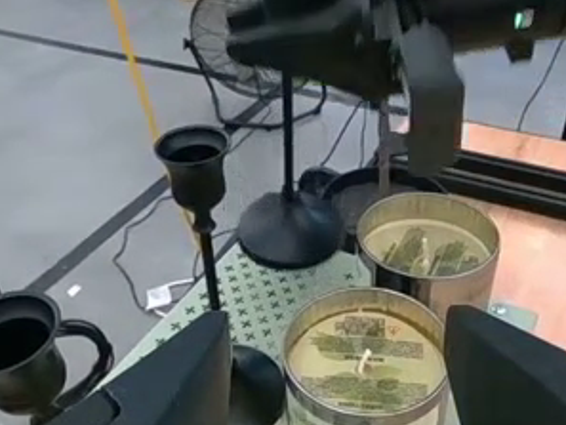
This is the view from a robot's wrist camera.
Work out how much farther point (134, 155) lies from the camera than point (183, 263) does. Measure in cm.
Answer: 56 centimetres.
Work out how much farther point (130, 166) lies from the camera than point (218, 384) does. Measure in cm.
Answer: 239 centimetres.
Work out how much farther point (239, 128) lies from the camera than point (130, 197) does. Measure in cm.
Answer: 36 centimetres.
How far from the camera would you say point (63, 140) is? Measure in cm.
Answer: 268 centimetres.
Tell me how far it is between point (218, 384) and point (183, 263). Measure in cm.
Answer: 192 centimetres.
